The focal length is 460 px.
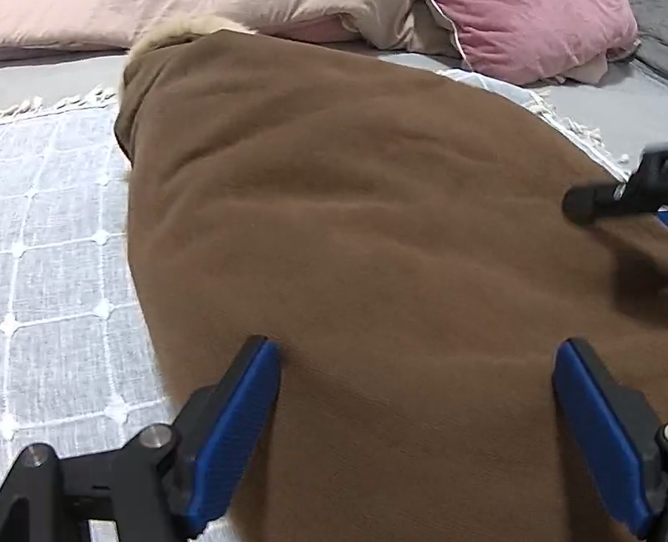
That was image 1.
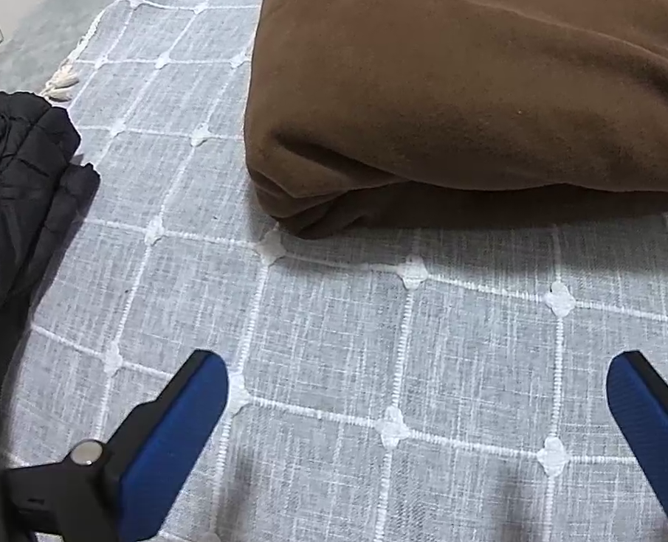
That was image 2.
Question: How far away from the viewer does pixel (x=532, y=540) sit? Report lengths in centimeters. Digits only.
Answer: 14.4

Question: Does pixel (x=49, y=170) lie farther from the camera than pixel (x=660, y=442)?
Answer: yes

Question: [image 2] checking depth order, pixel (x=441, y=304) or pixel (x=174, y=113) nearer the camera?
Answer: pixel (x=441, y=304)

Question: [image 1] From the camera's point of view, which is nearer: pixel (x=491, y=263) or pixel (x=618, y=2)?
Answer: pixel (x=491, y=263)

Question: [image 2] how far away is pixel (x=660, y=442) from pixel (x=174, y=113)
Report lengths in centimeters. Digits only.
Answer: 30.7

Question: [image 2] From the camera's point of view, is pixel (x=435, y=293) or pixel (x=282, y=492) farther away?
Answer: pixel (x=435, y=293)

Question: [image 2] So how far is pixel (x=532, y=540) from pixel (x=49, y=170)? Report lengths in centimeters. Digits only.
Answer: 30.3

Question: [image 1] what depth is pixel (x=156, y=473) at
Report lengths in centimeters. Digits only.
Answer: 7.3

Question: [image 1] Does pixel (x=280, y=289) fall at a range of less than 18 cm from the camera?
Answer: yes

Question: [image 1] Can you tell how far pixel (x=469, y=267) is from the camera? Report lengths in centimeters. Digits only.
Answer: 13.9

